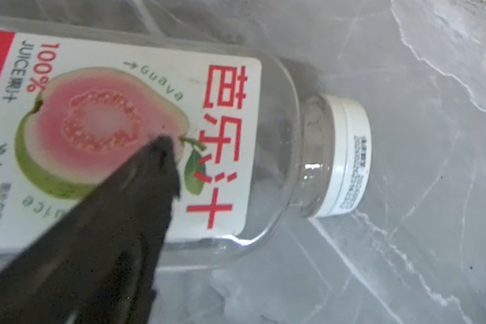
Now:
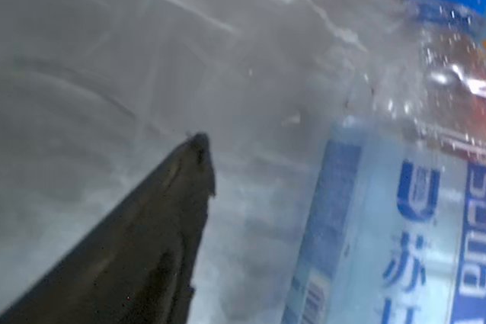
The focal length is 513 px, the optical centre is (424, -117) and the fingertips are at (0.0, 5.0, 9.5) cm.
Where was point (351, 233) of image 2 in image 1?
out of view
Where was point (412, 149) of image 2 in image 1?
out of view
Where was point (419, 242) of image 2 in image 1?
out of view
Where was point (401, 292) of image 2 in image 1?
out of view
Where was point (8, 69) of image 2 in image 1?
[256, 323]
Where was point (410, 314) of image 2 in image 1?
out of view
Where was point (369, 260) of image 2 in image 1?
out of view
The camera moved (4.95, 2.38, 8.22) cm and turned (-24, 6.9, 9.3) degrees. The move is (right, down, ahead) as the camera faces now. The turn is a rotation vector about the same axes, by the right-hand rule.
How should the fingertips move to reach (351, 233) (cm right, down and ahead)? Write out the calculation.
Match in image 1: out of view, so can't triangulate
Estimated depth ≈ 14.5 cm
Right of the camera ≈ -2.1 cm
Down from the camera ≈ 9.3 cm
From the fingertips = (right, down, depth) − fingertips = (-2.1, 9.3, 14.5) − (0.0, 5.0, 9.5) = (-2.1, 4.3, 5.0) cm
Is that point where the fingertips would close? no
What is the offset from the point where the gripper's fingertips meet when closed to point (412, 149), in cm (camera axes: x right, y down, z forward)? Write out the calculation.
Match in image 1: out of view, so can't triangulate
Estimated depth ≈ 15.1 cm
Right of the camera ≈ -0.3 cm
Down from the camera ≈ 7.3 cm
From the fingertips = (right, down, depth) − fingertips = (-0.3, 7.3, 15.1) − (0.0, 5.0, 9.5) = (-0.3, 2.3, 5.6) cm
Is that point where the fingertips would close? no
